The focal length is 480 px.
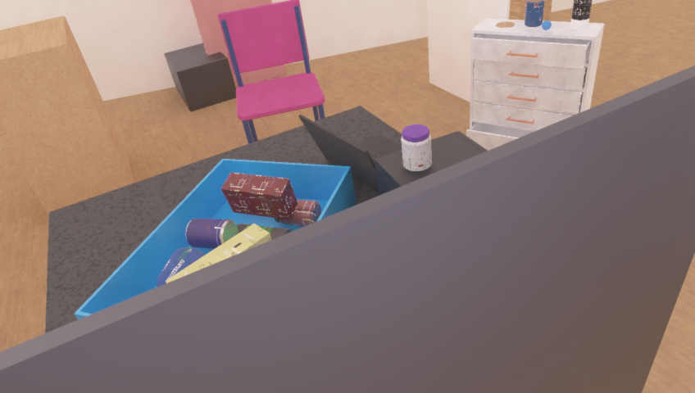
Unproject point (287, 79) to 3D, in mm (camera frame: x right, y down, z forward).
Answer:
(-330, -640, 2655)

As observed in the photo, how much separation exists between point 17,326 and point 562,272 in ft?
7.204

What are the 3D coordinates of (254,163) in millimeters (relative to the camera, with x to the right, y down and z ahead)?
(-267, -95, 1393)

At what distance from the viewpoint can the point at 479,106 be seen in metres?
2.609

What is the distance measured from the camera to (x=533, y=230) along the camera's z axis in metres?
0.586

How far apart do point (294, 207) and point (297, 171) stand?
0.142 m

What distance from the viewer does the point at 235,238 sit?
1.030 metres

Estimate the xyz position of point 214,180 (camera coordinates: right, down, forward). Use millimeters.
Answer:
(-381, -46, 1387)

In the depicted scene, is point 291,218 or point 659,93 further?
point 291,218

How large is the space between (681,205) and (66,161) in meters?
2.549

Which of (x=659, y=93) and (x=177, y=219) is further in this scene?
(x=177, y=219)

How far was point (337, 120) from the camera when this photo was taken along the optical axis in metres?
1.809

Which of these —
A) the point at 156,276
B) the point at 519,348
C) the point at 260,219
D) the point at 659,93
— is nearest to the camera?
the point at 659,93

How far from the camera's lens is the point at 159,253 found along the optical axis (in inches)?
46.97

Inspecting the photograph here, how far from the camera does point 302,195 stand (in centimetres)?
140.8

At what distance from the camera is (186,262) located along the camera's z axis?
1.038 m

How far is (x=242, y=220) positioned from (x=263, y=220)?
0.064 meters

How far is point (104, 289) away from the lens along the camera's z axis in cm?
103.9

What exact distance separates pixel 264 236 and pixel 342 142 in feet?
1.273

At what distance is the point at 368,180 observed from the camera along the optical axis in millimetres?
1376

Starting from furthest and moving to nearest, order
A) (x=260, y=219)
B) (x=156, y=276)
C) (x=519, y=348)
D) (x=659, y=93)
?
(x=260, y=219) → (x=156, y=276) → (x=519, y=348) → (x=659, y=93)

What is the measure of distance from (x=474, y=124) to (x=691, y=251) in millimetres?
1948
